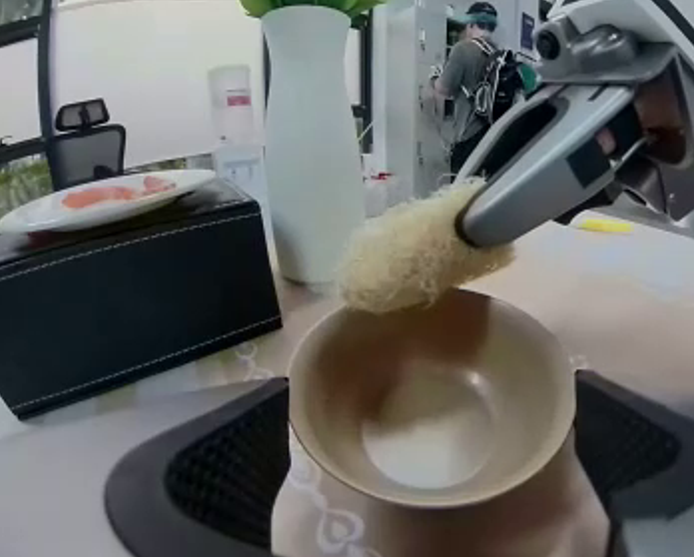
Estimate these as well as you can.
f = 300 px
The distance from the camera to the bowl at [431, 404] comes out to 15.0 centimeters.
Between pixel [347, 184] and pixel [367, 148], the one more in the foreground is pixel [347, 184].
From the viewpoint, pixel [449, 0] is farther than pixel [190, 288] by approximately 196.7 centimeters.
Depth-wise, pixel [330, 84] exceeds pixel [627, 420] by 15.5 centimeters.
The range from the camera to pixel [433, 340] is 16.4 centimeters.
